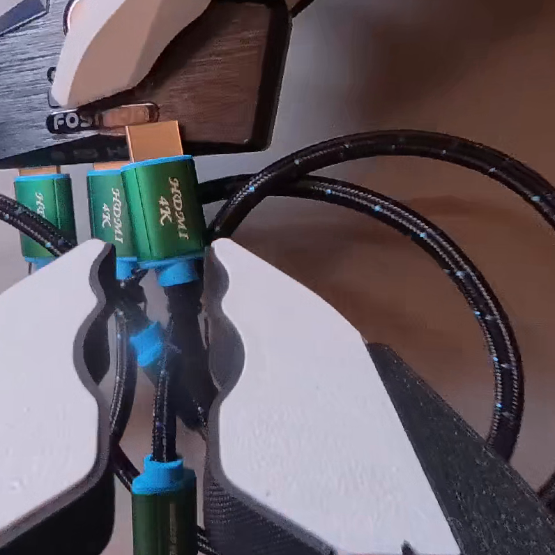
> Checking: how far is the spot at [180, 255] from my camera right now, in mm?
141 millimetres
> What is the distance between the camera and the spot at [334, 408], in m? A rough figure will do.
0.09 metres
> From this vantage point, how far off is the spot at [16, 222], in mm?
146 millimetres
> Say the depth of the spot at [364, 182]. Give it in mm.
232 millimetres
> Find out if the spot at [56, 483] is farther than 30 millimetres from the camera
Yep
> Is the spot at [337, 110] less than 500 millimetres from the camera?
Yep
